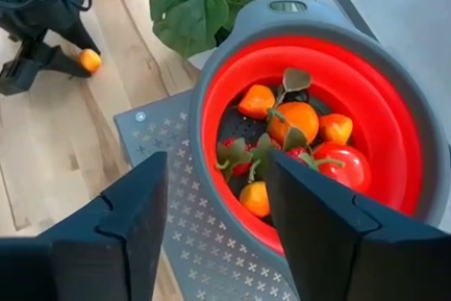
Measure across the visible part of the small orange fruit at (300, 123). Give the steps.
Real span ≈ 4.3 cm
Edges: (269, 123), (318, 123)
Span in pixels = 318 − 269 = 49 px
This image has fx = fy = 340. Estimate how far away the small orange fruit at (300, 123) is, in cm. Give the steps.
Depth = focal length × real span / span in pixels = 340 × 4.3 / 49 = 29.8 cm
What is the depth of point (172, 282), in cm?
39.1
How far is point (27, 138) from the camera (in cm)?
42.6
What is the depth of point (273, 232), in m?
0.250
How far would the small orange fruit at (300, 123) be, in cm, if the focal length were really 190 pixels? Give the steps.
Depth = focal length × real span / span in pixels = 190 × 4.3 / 49 = 16.7 cm
